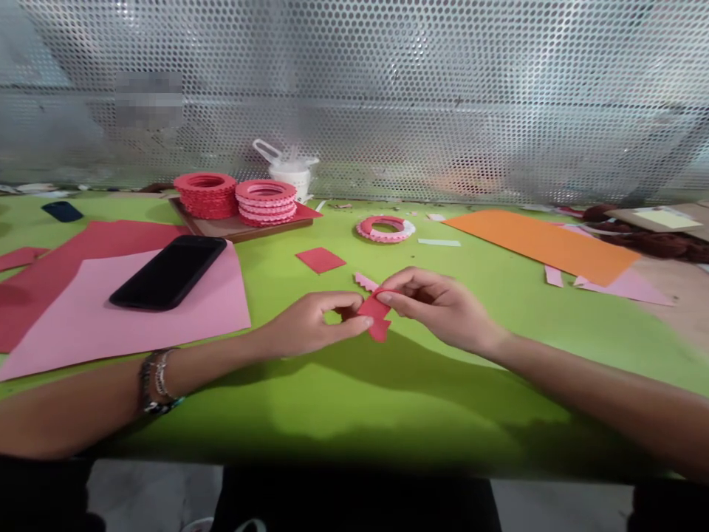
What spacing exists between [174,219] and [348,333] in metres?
0.490

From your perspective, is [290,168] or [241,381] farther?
[290,168]

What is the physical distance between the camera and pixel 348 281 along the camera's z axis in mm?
343

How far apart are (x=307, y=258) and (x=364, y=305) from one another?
0.214m

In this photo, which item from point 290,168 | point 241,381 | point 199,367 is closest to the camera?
point 199,367

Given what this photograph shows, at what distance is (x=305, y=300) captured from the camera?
20.2 cm

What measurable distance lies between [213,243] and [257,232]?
90mm

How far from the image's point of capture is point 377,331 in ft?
0.697

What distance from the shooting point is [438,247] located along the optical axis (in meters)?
0.455

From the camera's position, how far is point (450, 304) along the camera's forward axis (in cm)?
19.6

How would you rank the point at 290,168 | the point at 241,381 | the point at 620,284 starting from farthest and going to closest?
1. the point at 290,168
2. the point at 620,284
3. the point at 241,381

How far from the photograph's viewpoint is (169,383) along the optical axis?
0.552 ft

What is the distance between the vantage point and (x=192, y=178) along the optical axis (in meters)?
0.452

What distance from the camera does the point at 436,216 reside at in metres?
0.590

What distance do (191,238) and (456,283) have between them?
1.280ft

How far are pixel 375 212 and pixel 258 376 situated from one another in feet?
1.688

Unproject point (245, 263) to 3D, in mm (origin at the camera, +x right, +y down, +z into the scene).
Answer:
(-177, -6, 367)

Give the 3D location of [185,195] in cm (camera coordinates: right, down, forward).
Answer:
(-31.8, -17.5, 41.9)

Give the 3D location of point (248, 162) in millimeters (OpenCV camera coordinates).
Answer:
(-413, -531, 876)

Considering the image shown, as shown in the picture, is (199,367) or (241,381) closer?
(199,367)

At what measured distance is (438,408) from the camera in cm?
20.4

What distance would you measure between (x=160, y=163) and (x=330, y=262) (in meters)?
0.970
